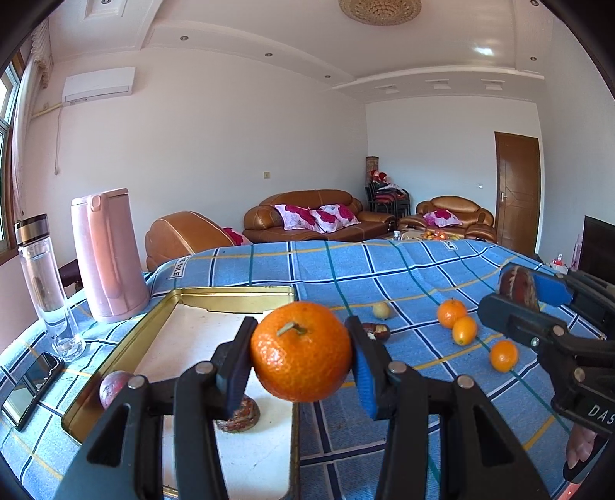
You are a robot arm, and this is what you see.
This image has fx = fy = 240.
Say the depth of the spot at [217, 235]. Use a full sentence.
The spot at [217, 235] is at a depth of 1.29m.
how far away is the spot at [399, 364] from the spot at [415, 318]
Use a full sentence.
Measured in 3D, the distance from the spot at [415, 318] to the spot at [399, 364] is 0.29m.
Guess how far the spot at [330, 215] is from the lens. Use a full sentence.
In camera coordinates, the spot at [330, 215] has a depth of 2.92m.
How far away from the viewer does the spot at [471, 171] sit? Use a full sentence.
The distance between the lens and the spot at [471, 171] is 3.23m.
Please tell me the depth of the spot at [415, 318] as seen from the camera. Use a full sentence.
The camera's distance to the spot at [415, 318] comes out to 0.32m.
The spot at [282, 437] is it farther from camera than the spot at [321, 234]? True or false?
False.
